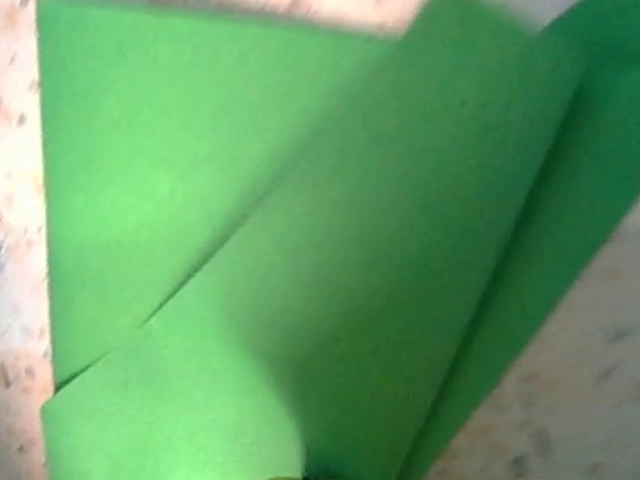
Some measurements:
Where along the depth axis is the paper plane near (x=322, y=280), counting from the camera? (Unit: cm) A rough figure will do. Don't use digits.
=> Eight centimetres.
Does the spot at (x=28, y=360) appear deeper in the image than the spot at (x=359, y=20)?
=> Yes.
What depth does the camera see the spot at (x=162, y=370) at? (Unit: cm) A rough figure will do. Don't use digits.
=> Ten centimetres.
